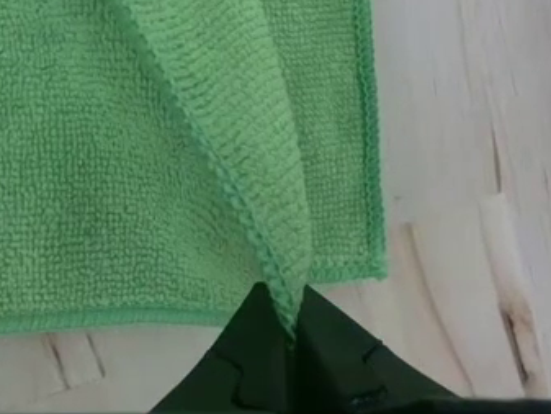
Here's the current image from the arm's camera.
I'm wondering how far the spot at 273,79 is from the spot at 309,53. I need it in millimetres.
16
What's the depth to the spot at 257,375, in millimetres?
67
Need the camera-distance difference: the spot at 455,297 minus the spot at 69,257. I need it in millimetres.
38
which one is more distant the spot at 273,79 or the spot at 525,236
spot at 525,236
Give me the depth of the spot at 363,136. I need it in millimetres.
155
